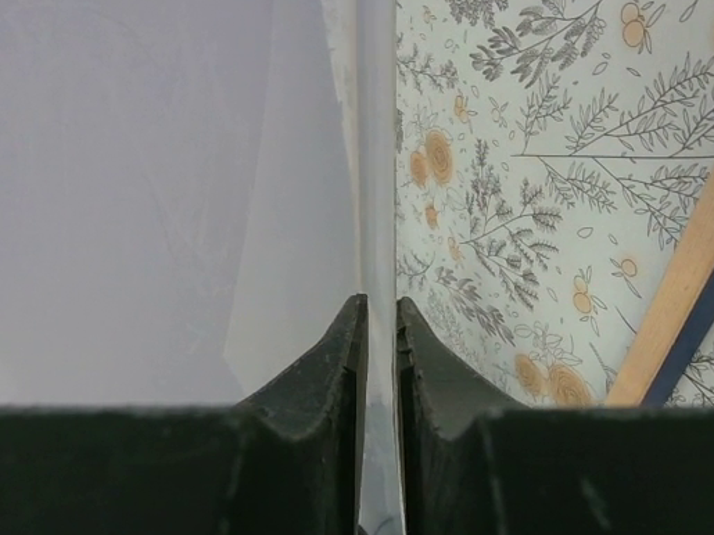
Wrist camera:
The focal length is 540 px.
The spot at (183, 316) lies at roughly 64.2 centimeters from the camera.
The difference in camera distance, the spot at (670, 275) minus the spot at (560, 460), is 15.5 centimeters.
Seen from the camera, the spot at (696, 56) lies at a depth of 17.5 centimeters.
